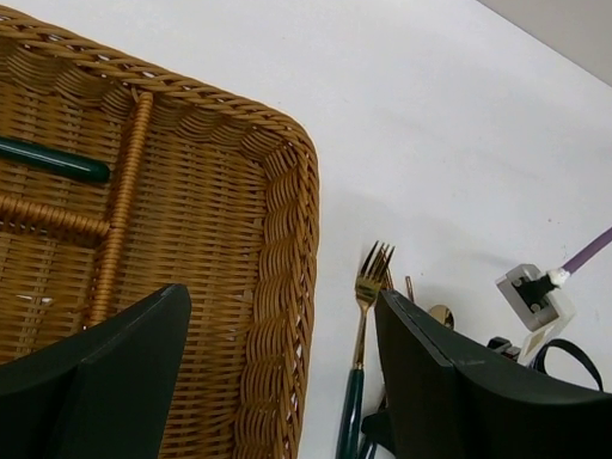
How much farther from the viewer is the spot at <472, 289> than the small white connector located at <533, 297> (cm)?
~17.6 centimetres.

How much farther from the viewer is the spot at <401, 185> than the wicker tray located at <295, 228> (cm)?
~13.5 centimetres.

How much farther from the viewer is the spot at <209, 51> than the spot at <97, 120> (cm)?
~6.4 centimetres.

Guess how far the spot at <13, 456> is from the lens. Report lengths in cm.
~6.0 centimetres.

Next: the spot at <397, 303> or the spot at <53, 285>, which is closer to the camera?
The spot at <397, 303>.

